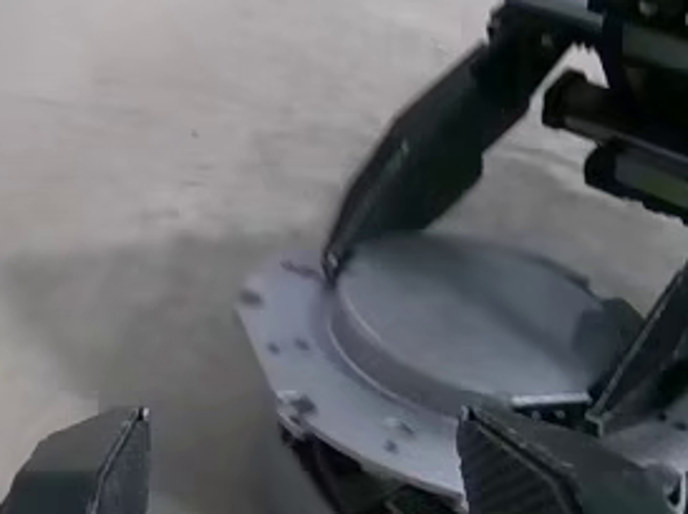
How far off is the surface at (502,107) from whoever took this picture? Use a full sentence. The camera is separated from the surface at (502,107) by 24.3 cm.
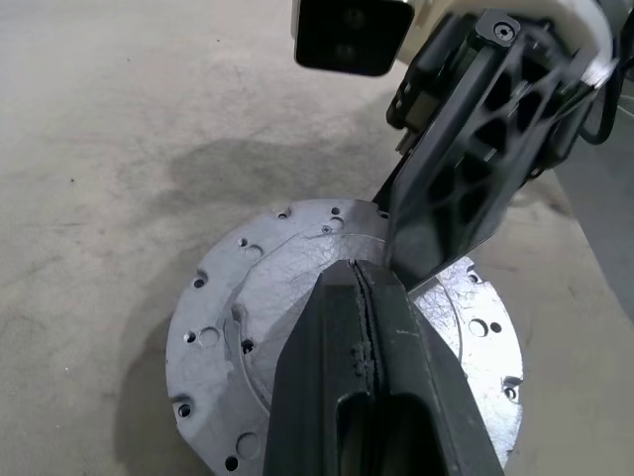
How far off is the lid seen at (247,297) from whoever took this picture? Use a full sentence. The camera is separated from the lid seen at (247,297) by 10.5 cm.
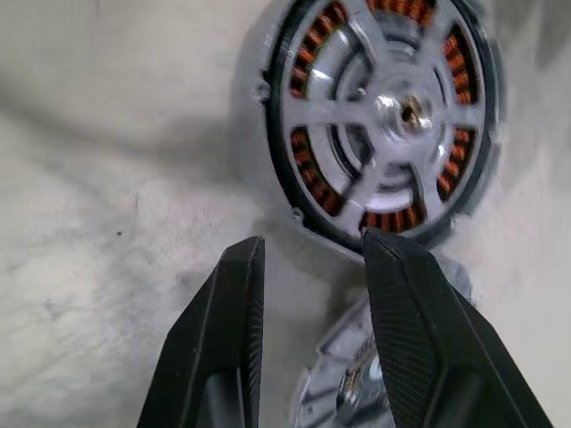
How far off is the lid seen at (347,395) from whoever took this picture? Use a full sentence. The camera is separated from the lid seen at (347,395) by 14.0 cm.
